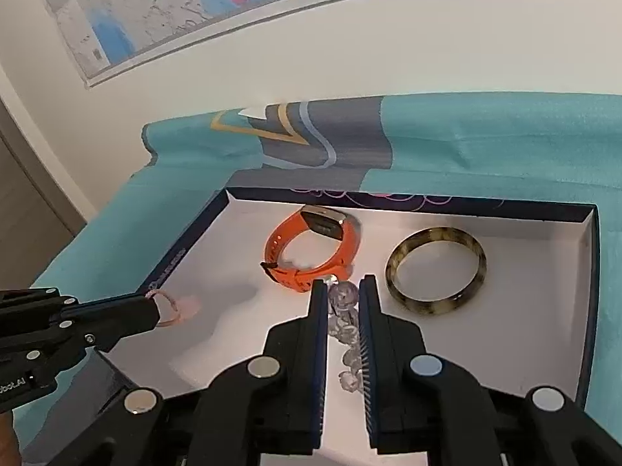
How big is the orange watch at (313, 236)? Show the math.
Physical size ≈ 6.2 cm
Edge pixels: (297, 291), (323, 207)
Apparent size = √((323 - 297)² + (291 - 207)²) = 88 px
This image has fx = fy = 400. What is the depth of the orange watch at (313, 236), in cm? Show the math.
Depth = focal length × physical size / apparent size = 400 × 6.2 / 88 = 28.2 cm
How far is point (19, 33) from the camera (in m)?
0.691
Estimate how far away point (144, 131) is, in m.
0.581
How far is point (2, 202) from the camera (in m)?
1.012
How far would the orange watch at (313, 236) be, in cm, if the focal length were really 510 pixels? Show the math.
Depth = focal length × physical size / apparent size = 510 × 6.2 / 88 = 35.9 cm
